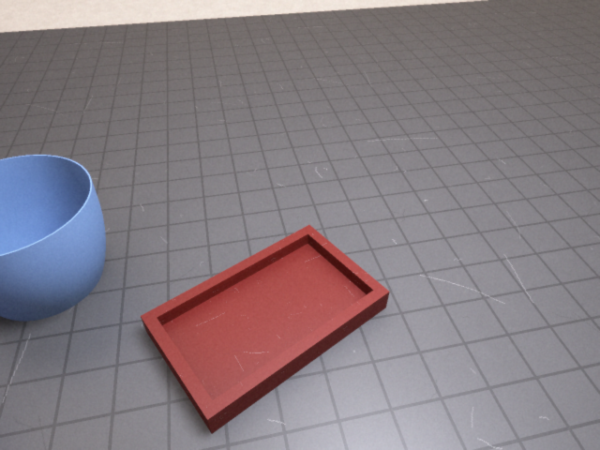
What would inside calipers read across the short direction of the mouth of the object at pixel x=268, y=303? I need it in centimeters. 7 centimetres
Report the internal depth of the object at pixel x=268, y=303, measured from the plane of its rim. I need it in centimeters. 1 centimetre
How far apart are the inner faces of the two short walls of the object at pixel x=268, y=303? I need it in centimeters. 13 centimetres
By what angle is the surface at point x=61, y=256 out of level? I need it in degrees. 87°
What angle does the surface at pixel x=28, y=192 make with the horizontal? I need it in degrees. 84°
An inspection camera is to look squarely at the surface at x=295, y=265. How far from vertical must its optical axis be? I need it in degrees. 0°
